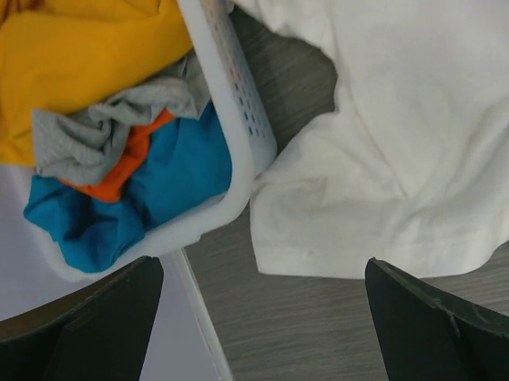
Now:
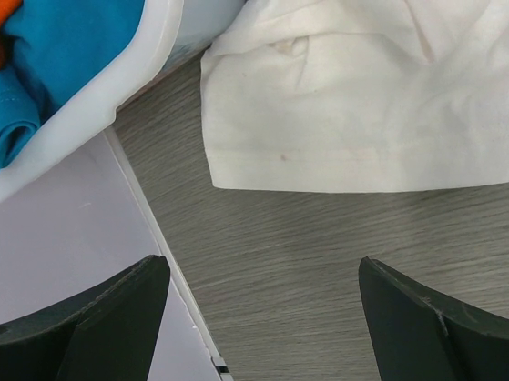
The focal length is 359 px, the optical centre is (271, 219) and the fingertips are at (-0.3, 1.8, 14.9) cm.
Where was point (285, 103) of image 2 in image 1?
[312, 216]
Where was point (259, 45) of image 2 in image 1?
[293, 180]
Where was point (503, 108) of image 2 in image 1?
[455, 227]
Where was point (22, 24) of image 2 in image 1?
[144, 178]
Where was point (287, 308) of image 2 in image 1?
[300, 364]
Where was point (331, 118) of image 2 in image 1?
[344, 227]
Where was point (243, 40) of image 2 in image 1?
[282, 176]
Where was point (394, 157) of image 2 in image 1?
[385, 255]
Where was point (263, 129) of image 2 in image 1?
[296, 233]
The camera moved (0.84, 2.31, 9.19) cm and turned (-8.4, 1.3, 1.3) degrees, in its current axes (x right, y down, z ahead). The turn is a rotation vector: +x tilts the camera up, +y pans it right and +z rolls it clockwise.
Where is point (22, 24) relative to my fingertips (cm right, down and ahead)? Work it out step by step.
Match in image 1: (144, 178)
Lens distortion: small
With the camera's turn undone = (144, 178) rotated by (8.4, -1.3, -1.3) degrees = (130, 126)
Parallax in x = 130 − 22 = 108 px
Pixels from centre = 130 − 271 = -141 px
Depth = (focal length × move right − pixels from centre × move ahead) / parallax = (359 × 0.84 − (-141) × 9.19) / 108 = (301.56 − (-1295.79)) / 108 = 1597.35 / 108 = 14.8 cm
Right of the camera ≈ -10.4 cm
Down from the camera ≈ -8.2 cm
From the fingertips = (right, down, depth) − fingertips = (-10.4, -8.2, 14.8) − (-0.3, 1.8, 14.9) = (-10.1, -10.0, -0.1) cm
Between the fingers? no
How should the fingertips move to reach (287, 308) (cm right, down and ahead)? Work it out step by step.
Match in image 1: (300, 364)
Lens distortion: small
With the camera's turn undone = (300, 364) rotated by (8.4, -1.3, -1.3) degrees = (293, 305)
Parallax in x = 293 − 287 = 6 px, too small to triangulate
Depth ≈ 26.4 cm
Right of the camera = (x − centre x) × depth / focal length = (287 − 271) × 26.4 / 359 = 1.2 cm
Down from the camera = (y − centre y) × depth / focal length = (308 − 219) × 26.4 / 359 = 6.5 cm
From the fingertips = (right, down, depth) − fingertips = (1.2, 6.5, 26.4) − (-0.3, 1.8, 14.9) = (1.5, 4.7, 11.5) cm
Between the fingers? no
